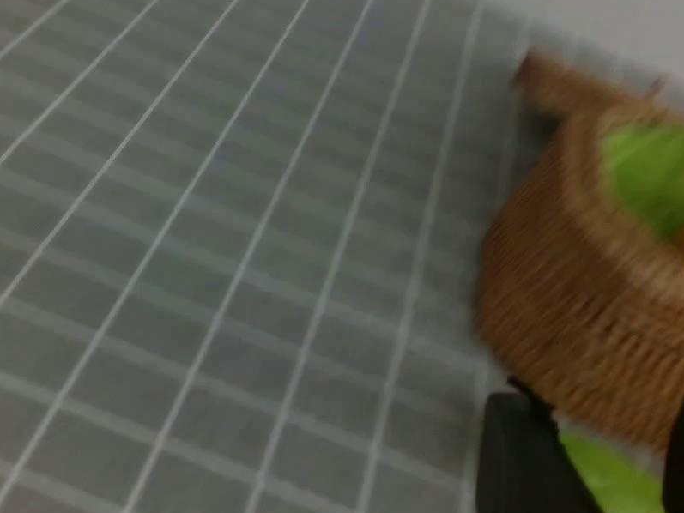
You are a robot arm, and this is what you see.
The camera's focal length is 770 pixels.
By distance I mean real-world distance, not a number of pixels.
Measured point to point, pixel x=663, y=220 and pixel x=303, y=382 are 262 mm apart.
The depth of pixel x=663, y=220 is 510 mm.
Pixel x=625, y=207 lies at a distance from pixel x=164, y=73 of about 328 mm.
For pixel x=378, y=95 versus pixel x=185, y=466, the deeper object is pixel x=378, y=95.
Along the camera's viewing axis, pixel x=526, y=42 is 802 mm out.
